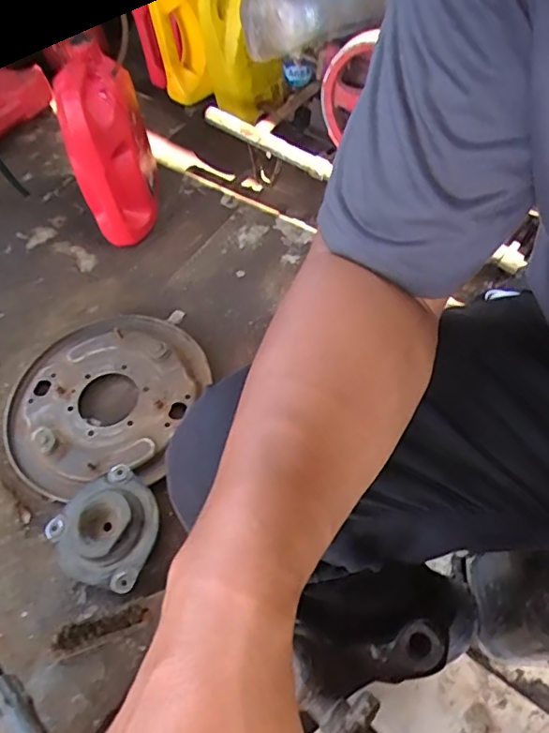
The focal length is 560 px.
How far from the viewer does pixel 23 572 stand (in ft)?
2.324

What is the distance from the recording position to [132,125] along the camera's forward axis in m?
0.894

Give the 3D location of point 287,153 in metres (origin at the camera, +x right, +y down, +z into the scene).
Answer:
(0.020, -0.337, 0.879)

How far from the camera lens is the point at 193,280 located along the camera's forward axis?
0.948 meters

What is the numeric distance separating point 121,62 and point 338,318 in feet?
2.503

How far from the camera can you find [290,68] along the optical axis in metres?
0.966

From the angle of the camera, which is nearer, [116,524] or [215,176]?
[116,524]

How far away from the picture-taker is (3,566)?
0.714m

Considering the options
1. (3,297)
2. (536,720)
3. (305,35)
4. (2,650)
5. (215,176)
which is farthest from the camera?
(215,176)

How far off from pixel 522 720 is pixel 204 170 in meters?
0.975

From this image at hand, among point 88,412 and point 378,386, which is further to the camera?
point 88,412

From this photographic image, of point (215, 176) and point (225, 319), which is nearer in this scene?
point (225, 319)

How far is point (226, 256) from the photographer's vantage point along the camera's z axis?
3.187ft

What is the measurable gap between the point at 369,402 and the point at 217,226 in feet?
2.633

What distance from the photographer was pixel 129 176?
2.990ft

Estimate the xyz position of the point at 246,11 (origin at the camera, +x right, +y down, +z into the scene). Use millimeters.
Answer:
(-40, -519, 813)

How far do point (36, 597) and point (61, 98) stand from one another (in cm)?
64.6

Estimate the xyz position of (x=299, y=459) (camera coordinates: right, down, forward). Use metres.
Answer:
(0.010, 0.037, 0.221)

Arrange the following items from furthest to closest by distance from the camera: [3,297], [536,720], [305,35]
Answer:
[3,297] > [305,35] > [536,720]

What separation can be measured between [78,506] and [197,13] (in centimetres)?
85.7

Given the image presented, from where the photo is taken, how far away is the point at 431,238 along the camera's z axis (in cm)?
28.0

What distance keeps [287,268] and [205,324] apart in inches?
6.83

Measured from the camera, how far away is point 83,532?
0.673 m
